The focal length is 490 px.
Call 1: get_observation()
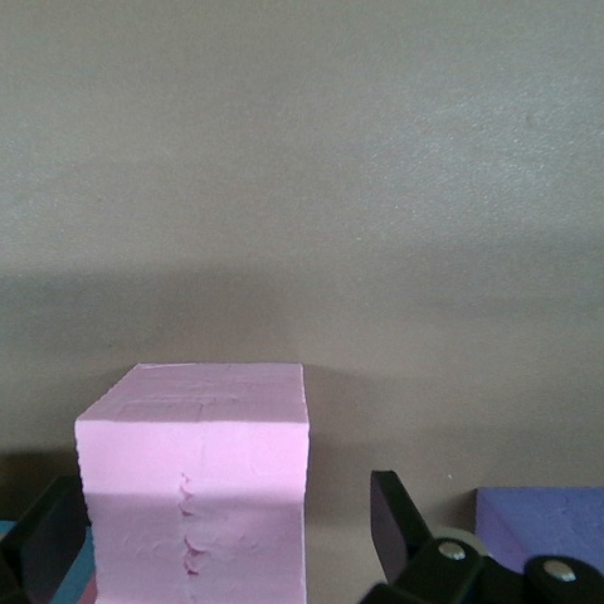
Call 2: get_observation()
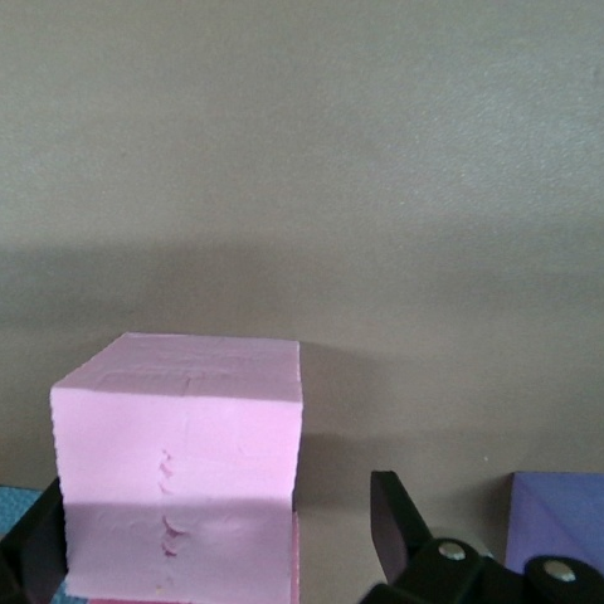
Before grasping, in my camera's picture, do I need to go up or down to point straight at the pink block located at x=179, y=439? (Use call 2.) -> The gripper should go up.
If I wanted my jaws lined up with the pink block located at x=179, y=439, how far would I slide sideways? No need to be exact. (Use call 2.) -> Close to 0.01 m to the left.
